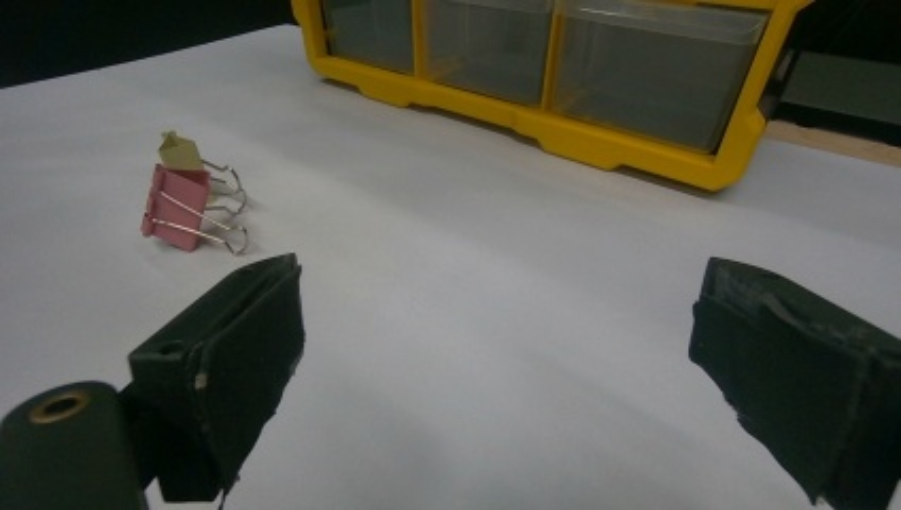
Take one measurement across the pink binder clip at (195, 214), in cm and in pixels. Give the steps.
Real span: about 4.4 cm
Edges: (192, 250), (200, 170)
Span in pixels = sqrt((200 - 192)^2 + (250 - 170)^2) = 80 px
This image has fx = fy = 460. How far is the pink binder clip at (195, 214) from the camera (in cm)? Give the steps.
Depth = focal length * real span / span in pixels = 460 * 4.4 / 80 = 25.3 cm
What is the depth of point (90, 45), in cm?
52.2
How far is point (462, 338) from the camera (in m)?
0.21
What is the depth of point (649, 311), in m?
0.22
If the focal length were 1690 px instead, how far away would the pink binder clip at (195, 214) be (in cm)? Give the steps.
Depth = focal length * real span / span in pixels = 1690 * 4.4 / 80 = 93.0 cm
